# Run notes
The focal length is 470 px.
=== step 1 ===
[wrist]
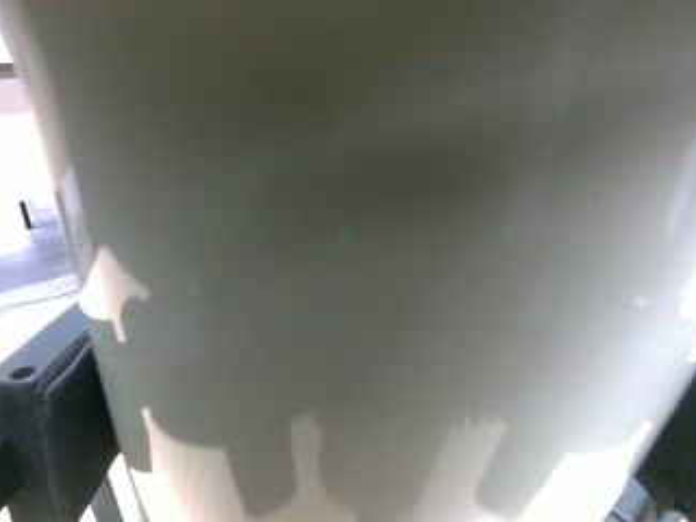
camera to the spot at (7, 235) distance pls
5.9 feet.
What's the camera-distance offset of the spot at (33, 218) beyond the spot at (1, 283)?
1.5 feet.
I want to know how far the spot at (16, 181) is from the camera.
4.2 feet.
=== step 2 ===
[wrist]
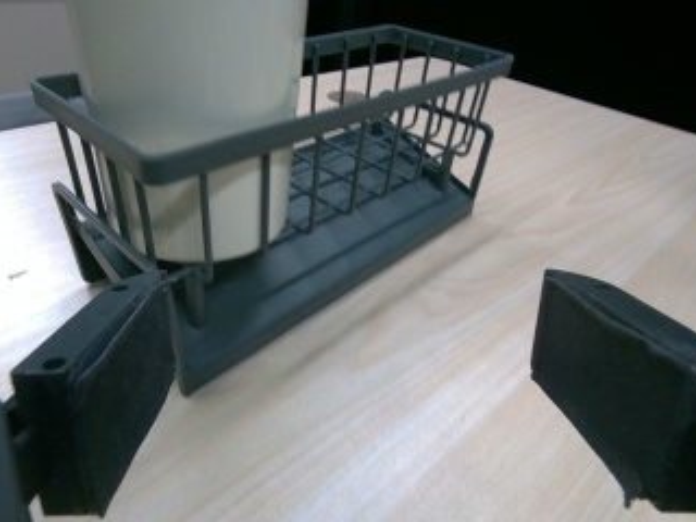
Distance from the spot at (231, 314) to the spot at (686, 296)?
0.9 feet.
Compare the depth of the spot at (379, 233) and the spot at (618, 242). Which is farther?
The spot at (618, 242).
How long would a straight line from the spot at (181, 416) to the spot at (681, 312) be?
0.9 feet.
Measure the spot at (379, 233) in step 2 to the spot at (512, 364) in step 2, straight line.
0.3 feet.
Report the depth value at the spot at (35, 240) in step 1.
5.9 feet.
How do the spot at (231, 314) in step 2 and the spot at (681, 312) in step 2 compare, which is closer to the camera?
The spot at (231, 314) in step 2.
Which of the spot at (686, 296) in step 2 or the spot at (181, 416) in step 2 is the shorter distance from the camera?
The spot at (181, 416) in step 2.
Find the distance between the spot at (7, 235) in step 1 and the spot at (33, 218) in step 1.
0.6 feet.
